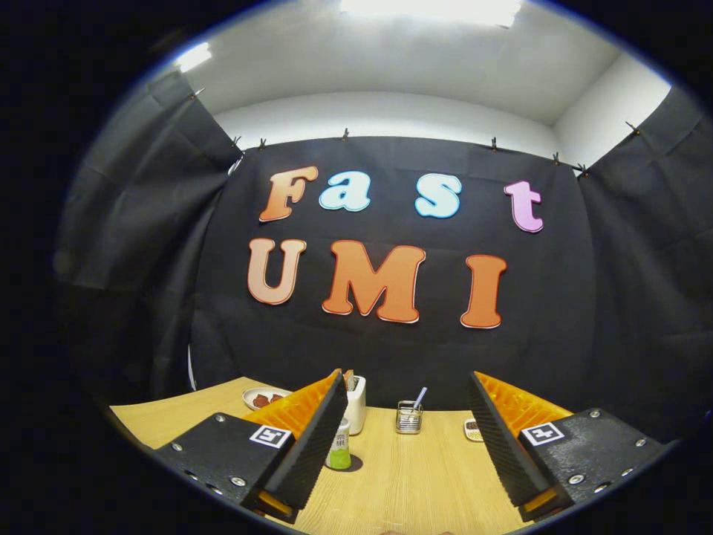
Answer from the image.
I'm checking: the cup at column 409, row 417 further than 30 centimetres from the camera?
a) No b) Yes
b

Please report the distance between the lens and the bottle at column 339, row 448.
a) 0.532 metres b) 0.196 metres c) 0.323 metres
c

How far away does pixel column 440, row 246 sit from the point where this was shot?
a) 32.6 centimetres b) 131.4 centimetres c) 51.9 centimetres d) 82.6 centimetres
d

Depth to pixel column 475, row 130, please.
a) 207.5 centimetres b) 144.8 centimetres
b

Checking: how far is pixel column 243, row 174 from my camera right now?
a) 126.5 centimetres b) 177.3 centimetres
a

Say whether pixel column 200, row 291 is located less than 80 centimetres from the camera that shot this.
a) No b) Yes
a

